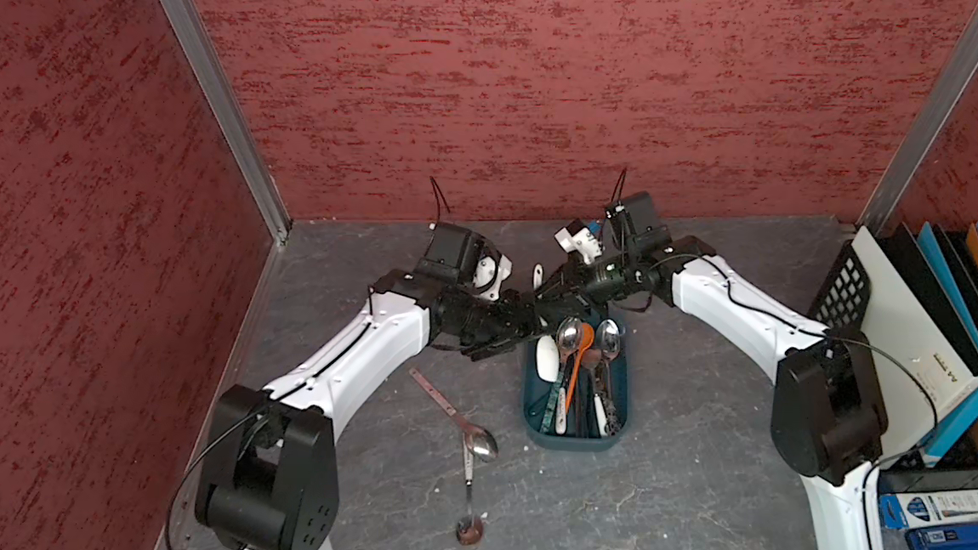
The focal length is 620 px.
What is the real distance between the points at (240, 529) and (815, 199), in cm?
113.6
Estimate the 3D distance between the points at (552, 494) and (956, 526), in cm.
55.3
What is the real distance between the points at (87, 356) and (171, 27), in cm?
49.7
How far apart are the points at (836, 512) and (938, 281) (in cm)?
32.9
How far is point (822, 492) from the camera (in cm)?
59.7
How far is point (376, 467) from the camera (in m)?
0.914
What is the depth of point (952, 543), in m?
0.821
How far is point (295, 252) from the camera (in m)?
1.189
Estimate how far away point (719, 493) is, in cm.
89.6
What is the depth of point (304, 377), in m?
0.512
